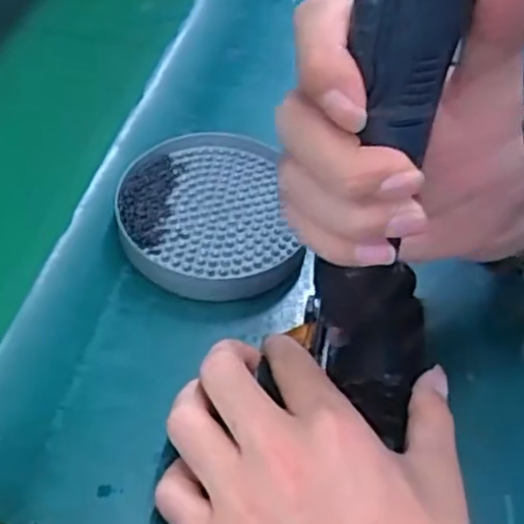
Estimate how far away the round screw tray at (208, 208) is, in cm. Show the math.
Opposite edges: (122, 248), (303, 248)
Actual size ≈ 10.7 cm
Apparent size = 303 - 122 = 181 px
Focal length ≈ 710 px
Distance = focal length · actual size / apparent size = 710 · 10.7 / 181 = 42.0 cm
